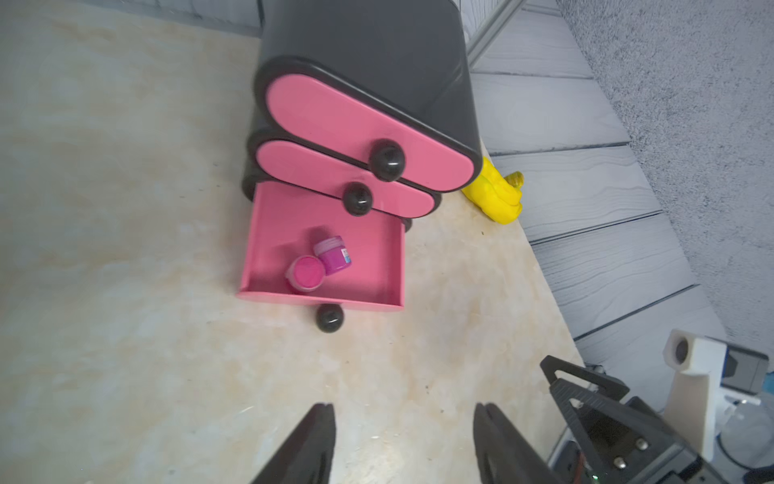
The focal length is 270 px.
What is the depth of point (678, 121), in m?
0.43
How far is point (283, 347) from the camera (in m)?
0.28
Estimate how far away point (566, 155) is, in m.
0.54
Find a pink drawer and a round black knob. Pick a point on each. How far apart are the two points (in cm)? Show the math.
Pink drawer: at (294, 163), depth ≈ 22.2 cm
Round black knob: at (388, 158), depth ≈ 20.5 cm
Difference in the image plane ≈ 7.8 cm
Depth difference = 22.2 - 20.5 = 1.7 cm
Distance = √(difference in the image plane² + depth difference²) = √(7.8² + 1.7²) = 8.0 cm
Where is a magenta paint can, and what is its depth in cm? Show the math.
Pixel: (331, 253)
Edge pixels: (325, 239), (340, 270)
Size in the image = √((340 - 325)² + (270 - 239)²) = 34 px
Physical size ≈ 3.5 cm
Distance from the camera = focal length · physical size / size in the image = 270 · 3.5 / 34 = 27.8 cm
